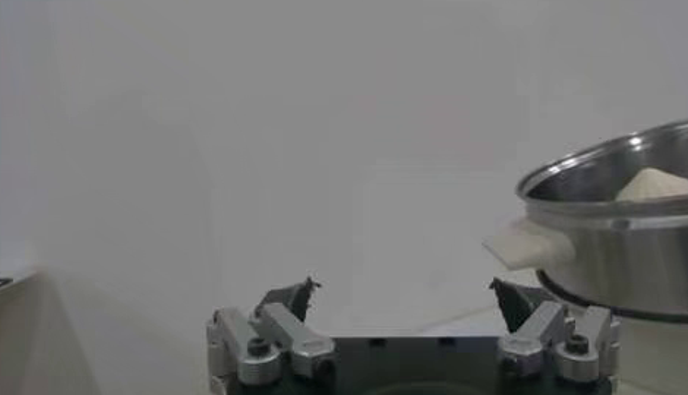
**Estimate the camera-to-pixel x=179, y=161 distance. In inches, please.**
Its depth is about 28.5 inches.

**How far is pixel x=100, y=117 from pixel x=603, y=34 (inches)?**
Somewhere around 29.3 inches.

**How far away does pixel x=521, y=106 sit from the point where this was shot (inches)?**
Roughly 27.0 inches.

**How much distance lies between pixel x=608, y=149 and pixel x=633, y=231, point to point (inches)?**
The distance is about 9.1 inches.

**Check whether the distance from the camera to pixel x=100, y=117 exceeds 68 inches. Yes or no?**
No

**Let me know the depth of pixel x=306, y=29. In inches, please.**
27.1 inches.

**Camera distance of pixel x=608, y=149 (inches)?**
About 18.2 inches.

